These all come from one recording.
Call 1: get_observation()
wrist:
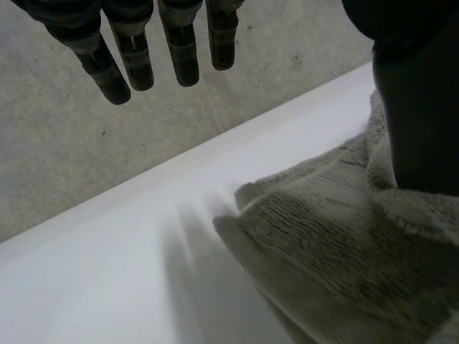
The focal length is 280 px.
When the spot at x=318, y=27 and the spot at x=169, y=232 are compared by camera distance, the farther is the spot at x=318, y=27.
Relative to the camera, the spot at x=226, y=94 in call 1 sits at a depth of 22.6 inches.
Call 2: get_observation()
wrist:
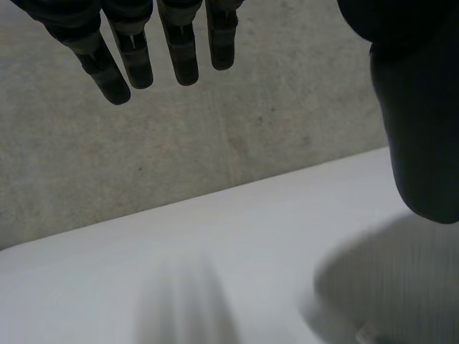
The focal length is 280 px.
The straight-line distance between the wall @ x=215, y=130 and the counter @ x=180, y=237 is 11.3 inches.
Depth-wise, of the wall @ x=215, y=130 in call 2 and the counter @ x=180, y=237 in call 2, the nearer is the counter.
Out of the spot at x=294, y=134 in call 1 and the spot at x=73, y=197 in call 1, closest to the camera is the spot at x=294, y=134 in call 1.
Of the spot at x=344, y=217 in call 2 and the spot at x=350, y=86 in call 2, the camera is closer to the spot at x=344, y=217 in call 2.
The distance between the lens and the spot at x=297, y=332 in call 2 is 9.7 inches.
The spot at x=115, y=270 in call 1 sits 10.1 inches from the camera.
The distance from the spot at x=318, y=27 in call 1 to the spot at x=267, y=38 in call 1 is 4.8 inches.
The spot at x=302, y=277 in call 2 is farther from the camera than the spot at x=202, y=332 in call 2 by 1.7 inches.
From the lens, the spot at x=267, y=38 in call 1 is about 22.4 inches away.
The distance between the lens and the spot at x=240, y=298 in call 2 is 12.2 inches.
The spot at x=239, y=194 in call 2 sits 25.4 inches from the camera.
